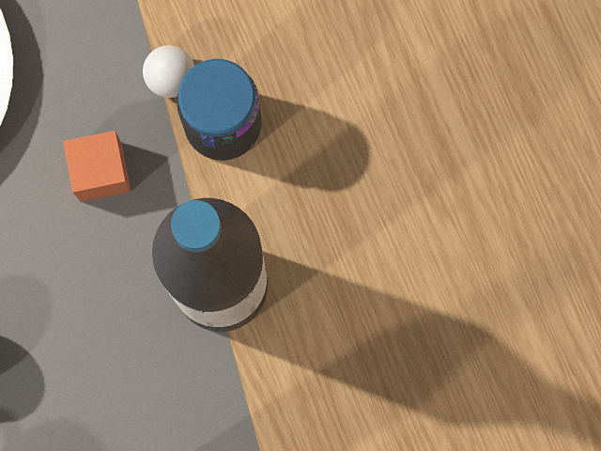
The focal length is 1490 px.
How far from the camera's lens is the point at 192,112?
1143 millimetres

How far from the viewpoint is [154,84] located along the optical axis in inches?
47.59

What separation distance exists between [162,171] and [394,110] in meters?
0.199

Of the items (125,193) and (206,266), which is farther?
(125,193)

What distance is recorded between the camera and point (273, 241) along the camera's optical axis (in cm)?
122.2

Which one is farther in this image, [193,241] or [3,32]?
[3,32]

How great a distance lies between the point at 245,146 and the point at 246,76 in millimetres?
77

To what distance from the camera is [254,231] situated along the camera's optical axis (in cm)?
103.0

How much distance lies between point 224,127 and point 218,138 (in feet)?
0.063

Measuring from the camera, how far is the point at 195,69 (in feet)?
3.769

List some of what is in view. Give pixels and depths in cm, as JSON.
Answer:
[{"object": "jar", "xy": [220, 109], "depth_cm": 114.4}, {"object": "block", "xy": [97, 166], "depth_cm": 118.9}]

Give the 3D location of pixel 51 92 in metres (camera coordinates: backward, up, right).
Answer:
(-1.243, 0.111, -0.208)

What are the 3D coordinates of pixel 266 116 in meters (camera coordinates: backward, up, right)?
(-1.240, 0.091, -0.029)

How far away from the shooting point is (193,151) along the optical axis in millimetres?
1235

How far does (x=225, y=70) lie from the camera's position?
114.9 centimetres

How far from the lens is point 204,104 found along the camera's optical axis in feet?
3.754

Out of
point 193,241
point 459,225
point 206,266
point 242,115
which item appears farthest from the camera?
point 459,225

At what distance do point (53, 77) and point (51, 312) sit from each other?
19.7 cm
